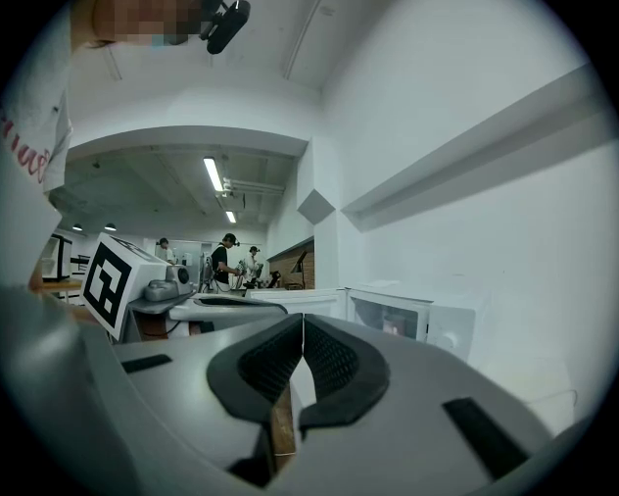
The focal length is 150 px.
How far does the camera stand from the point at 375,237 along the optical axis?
2.921ft

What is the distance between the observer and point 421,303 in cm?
29.4

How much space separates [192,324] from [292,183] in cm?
281.0

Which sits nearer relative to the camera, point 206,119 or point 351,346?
point 351,346

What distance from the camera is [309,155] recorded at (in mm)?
1093

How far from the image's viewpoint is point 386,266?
802mm

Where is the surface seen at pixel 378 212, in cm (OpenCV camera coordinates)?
(43.5, -22.2, 86.2)

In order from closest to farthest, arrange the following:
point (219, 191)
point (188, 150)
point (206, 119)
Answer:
1. point (206, 119)
2. point (188, 150)
3. point (219, 191)

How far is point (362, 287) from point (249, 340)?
53.0cm

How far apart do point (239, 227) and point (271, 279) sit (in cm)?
330.7

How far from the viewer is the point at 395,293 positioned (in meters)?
0.379

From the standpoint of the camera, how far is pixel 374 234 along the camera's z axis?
0.899 metres

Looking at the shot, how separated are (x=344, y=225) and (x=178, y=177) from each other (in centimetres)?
475.9

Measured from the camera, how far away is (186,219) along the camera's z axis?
4.932 metres

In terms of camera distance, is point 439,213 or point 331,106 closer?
point 439,213

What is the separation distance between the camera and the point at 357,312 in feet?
1.919

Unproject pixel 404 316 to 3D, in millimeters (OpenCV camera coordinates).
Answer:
(308, 222, 408)

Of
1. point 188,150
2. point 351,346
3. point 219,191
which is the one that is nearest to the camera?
point 351,346

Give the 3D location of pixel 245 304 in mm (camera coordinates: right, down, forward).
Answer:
(-68, 61, 146)

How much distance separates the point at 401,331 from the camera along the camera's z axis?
0.407 metres

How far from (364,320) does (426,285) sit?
32.6 centimetres

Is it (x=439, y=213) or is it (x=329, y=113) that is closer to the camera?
(x=439, y=213)

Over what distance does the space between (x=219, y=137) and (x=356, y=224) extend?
1346 mm
